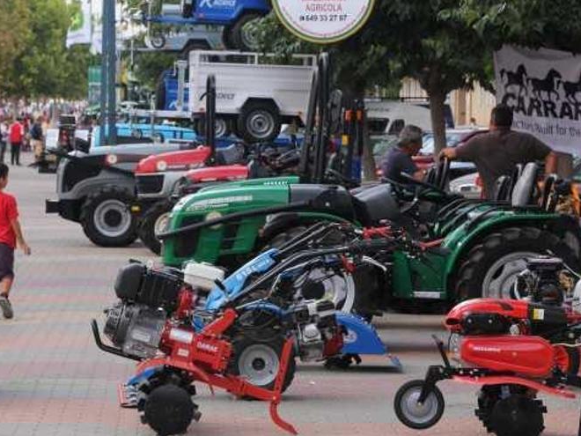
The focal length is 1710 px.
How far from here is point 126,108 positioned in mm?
45628

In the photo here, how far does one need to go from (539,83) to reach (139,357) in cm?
941

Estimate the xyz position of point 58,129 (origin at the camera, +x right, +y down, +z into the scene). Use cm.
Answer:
(-697, -265, 5124)

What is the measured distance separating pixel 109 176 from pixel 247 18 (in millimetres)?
10254

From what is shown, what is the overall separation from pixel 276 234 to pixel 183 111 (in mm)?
21155

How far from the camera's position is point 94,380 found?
11.7 metres

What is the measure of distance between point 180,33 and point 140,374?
31.5 meters

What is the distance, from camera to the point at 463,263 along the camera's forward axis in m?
13.4

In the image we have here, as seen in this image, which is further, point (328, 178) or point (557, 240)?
point (328, 178)

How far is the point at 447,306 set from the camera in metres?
13.7

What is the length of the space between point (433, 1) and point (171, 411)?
10.1 meters

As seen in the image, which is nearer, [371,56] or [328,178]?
[328,178]

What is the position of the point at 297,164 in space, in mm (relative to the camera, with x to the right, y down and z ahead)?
(81, -656, 20845)

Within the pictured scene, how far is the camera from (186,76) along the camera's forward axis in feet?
116

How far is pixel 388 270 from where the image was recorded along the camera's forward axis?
43.8 feet

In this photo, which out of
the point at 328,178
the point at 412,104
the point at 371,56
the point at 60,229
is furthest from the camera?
the point at 412,104

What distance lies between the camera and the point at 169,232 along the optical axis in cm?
1419

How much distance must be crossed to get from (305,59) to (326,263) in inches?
771

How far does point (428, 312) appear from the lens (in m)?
13.9

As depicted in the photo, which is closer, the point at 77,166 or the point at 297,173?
the point at 297,173

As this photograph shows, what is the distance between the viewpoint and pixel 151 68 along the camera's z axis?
2390 inches

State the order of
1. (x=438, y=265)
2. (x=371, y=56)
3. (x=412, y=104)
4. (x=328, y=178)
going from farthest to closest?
1. (x=412, y=104)
2. (x=371, y=56)
3. (x=328, y=178)
4. (x=438, y=265)

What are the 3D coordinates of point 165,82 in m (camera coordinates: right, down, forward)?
(-2.83, -3.08, 38.73)
